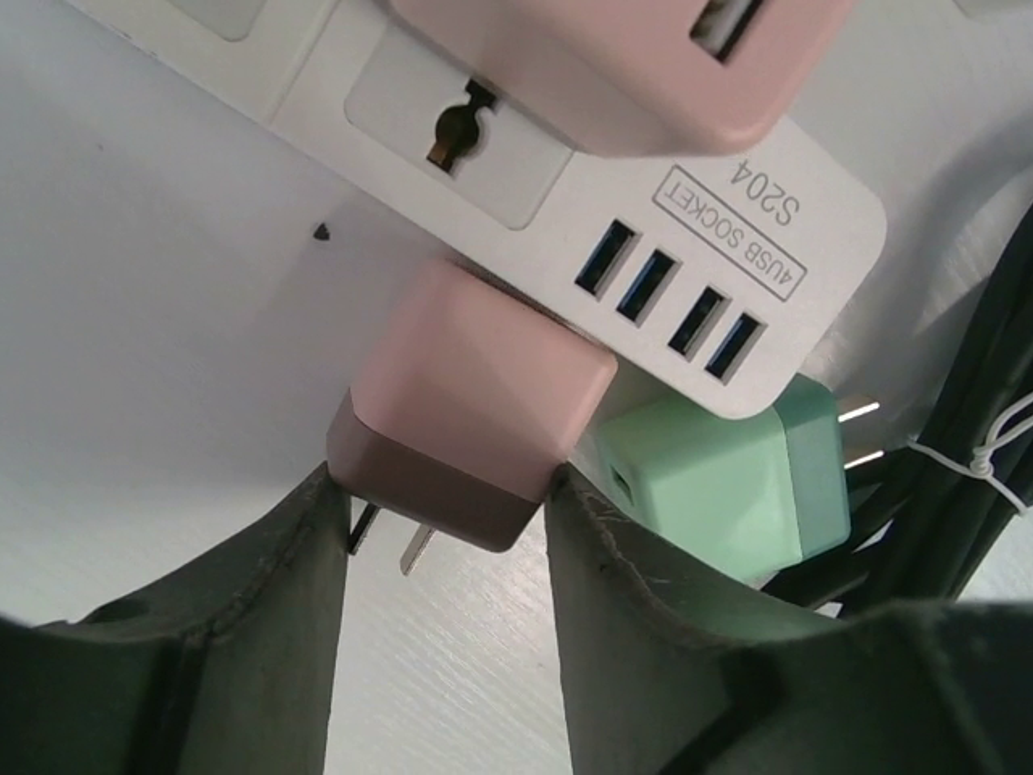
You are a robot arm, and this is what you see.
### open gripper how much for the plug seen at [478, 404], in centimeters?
4.0 centimeters

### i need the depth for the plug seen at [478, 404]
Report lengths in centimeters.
12.3 centimeters

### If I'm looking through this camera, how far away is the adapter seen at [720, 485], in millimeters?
140 millimeters

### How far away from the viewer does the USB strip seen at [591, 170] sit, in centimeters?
10.9 centimeters

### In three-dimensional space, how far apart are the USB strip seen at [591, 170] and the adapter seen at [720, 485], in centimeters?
7.0 centimeters

